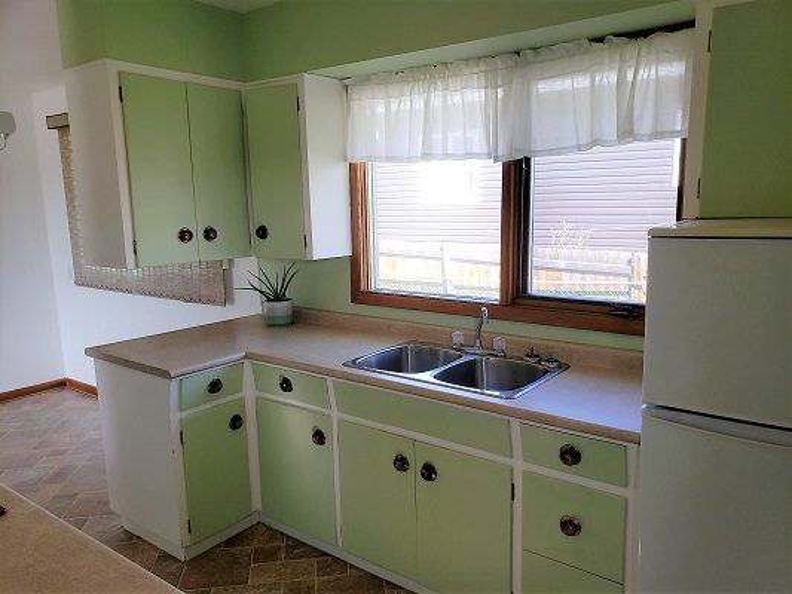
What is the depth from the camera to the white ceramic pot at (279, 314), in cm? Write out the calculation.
Opposite edges: (262, 312), (293, 312)
True size across the view ≈ 16.7 cm
Size in the image = 293 − 262 = 31 px
Focal length ≈ 580 px
Distance = focal length × true size ÷ size in the image = 580 × 16.7 ÷ 31 = 312.5 cm
